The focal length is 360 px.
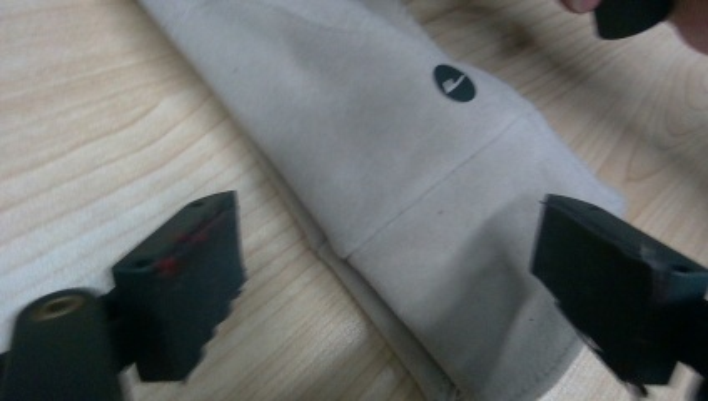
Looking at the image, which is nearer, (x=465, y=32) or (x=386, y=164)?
(x=386, y=164)

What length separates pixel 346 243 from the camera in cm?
9.1

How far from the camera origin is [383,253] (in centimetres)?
9.2

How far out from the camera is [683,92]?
0.617 ft

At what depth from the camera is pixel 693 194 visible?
15.8 centimetres

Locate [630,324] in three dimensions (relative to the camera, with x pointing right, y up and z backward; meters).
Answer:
(0.050, -0.023, -0.065)

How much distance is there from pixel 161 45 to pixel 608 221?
0.149m

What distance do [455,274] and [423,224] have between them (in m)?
0.015

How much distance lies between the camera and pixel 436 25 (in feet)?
0.553

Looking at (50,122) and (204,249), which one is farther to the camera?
(50,122)

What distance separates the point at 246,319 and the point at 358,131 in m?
0.060

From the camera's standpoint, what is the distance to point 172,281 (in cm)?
6.1

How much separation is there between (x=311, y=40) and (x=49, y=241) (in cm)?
9.0

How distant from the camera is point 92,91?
0.386 ft

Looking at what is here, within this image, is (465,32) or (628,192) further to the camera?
(465,32)

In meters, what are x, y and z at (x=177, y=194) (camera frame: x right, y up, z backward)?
(-0.053, 0.002, -0.109)

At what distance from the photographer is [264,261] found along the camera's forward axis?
4.19 inches

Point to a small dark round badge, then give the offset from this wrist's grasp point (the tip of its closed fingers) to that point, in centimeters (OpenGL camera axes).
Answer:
[453, 82], offset (1.9, 4.1, 0.8)
